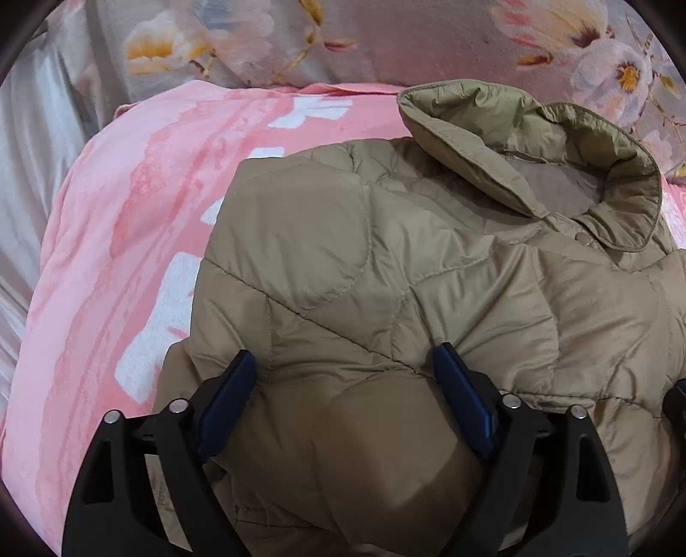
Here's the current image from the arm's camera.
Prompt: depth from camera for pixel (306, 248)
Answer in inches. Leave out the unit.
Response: 4.8

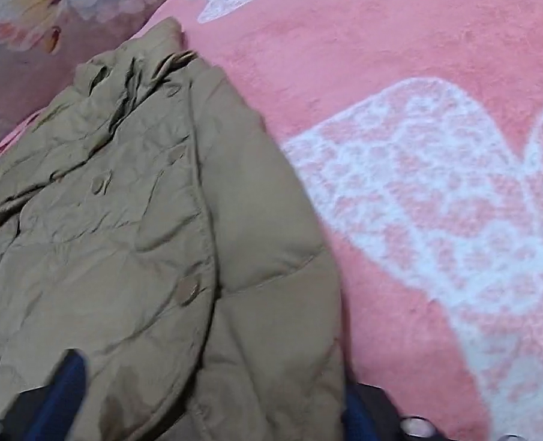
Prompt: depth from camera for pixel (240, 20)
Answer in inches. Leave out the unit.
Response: 13.7

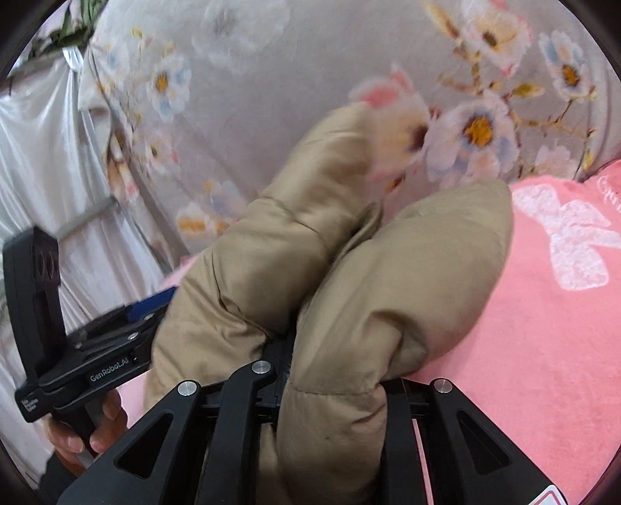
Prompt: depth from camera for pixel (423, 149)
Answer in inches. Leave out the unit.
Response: 13.7

